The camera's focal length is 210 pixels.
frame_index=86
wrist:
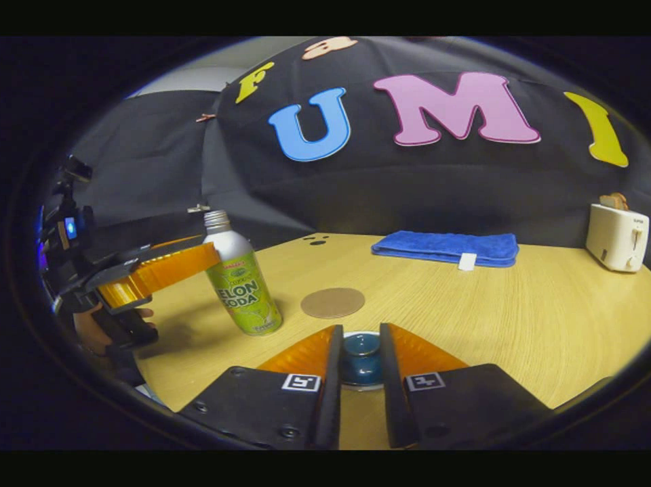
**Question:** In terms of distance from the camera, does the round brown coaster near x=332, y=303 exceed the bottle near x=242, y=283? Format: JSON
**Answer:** {"answer": true}

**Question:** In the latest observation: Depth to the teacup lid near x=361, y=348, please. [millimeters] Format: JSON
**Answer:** {"answer_mm": 109}

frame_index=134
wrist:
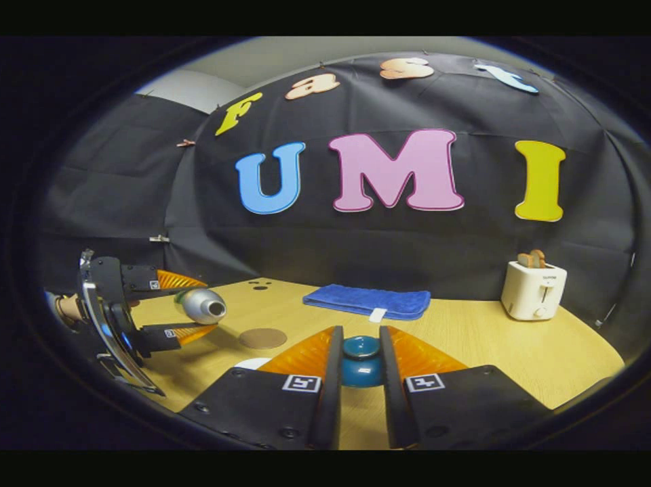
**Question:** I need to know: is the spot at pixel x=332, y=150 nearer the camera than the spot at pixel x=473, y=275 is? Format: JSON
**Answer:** {"answer": false}

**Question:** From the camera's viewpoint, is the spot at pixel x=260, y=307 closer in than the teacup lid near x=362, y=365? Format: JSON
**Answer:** {"answer": false}

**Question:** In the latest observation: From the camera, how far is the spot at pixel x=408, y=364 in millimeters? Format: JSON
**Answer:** {"answer_mm": 77}

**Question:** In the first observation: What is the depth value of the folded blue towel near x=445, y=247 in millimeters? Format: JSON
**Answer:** {"answer_mm": 400}

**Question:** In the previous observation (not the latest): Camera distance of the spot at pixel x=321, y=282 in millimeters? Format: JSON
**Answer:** {"answer_mm": 394}

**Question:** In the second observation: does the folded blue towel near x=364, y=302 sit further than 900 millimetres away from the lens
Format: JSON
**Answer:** {"answer": false}

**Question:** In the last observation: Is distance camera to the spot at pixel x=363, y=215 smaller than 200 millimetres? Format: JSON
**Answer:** {"answer": false}

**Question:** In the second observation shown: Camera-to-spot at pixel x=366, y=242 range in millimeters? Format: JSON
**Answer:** {"answer_mm": 578}

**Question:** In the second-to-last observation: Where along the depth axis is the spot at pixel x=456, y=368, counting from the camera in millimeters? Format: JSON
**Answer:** {"answer_mm": 62}

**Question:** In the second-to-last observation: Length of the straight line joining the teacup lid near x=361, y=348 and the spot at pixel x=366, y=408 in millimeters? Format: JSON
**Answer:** {"answer_mm": 79}

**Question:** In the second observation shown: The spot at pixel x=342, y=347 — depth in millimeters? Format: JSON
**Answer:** {"answer_mm": 110}

